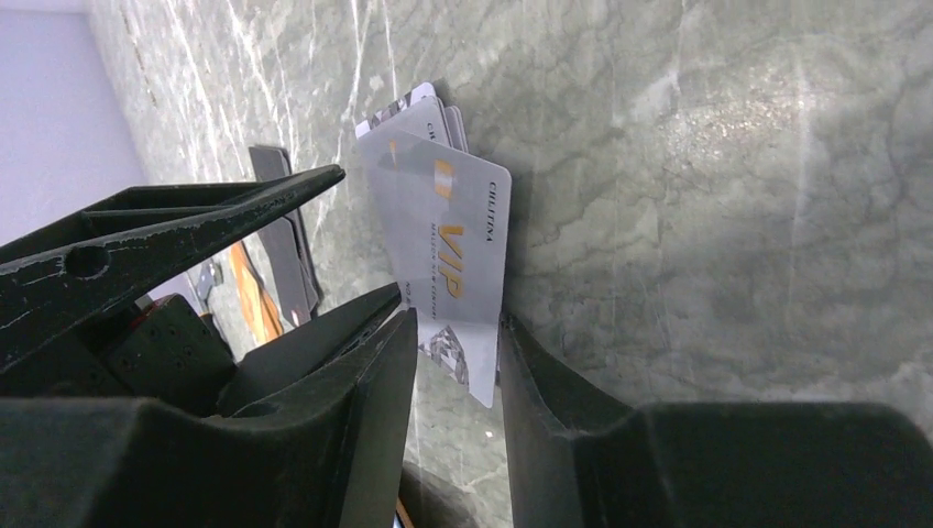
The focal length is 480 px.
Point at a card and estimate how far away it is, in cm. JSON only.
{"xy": [441, 191], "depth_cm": 15.1}
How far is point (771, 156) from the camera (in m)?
0.08
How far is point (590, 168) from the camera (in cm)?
11.2
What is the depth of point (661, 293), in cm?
10.7
